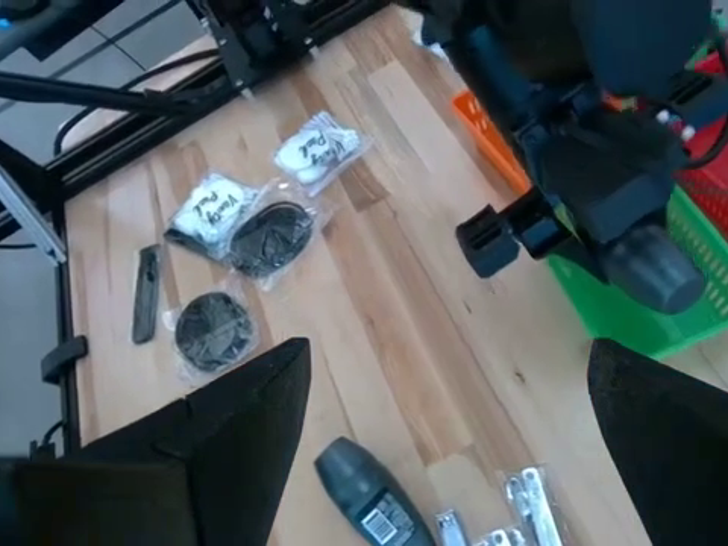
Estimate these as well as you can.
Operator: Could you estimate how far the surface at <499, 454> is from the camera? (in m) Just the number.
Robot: 0.372
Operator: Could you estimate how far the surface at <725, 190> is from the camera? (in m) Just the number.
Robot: 0.342
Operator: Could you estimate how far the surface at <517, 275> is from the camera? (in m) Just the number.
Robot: 0.430
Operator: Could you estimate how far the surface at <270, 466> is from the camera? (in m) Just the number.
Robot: 0.086
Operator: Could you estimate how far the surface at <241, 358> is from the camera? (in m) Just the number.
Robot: 0.493
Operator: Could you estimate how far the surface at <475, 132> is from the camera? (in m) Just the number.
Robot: 0.450
